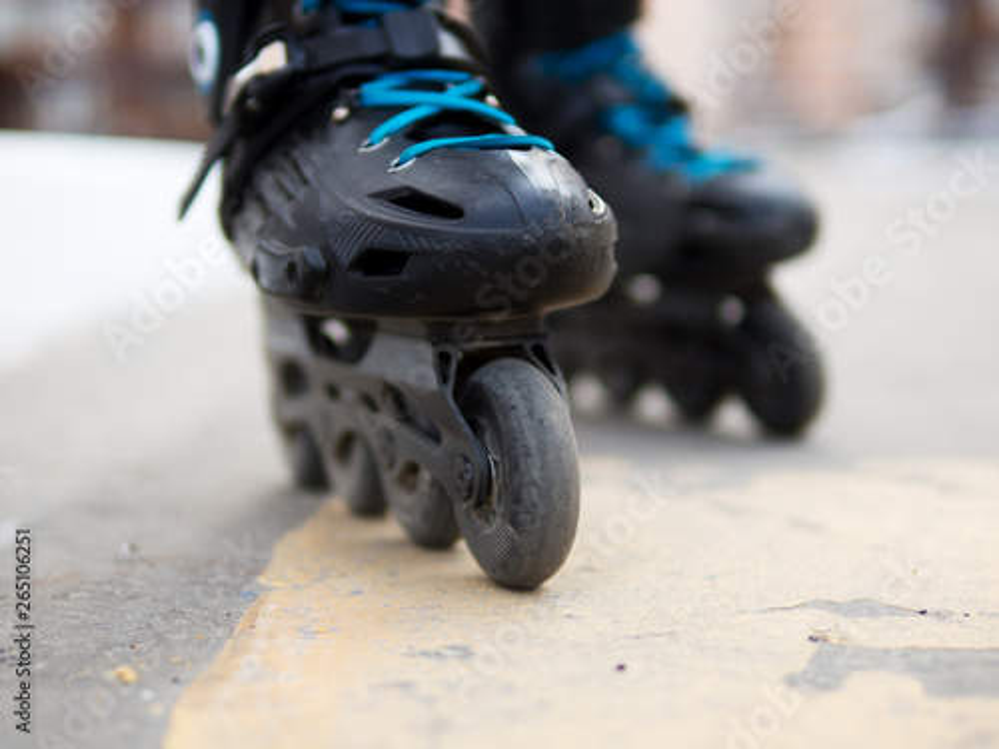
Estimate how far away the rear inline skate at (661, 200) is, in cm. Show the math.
Edges: (626, 32), (702, 421)
Real size ≈ 17.8 cm
Size in pixels = √((702 − 626)² + (421 − 32)²) = 396 px
Focal length ≈ 2510 px
Depth = focal length × real size / size in pixels = 2510 × 17.8 / 396 = 112.8 cm
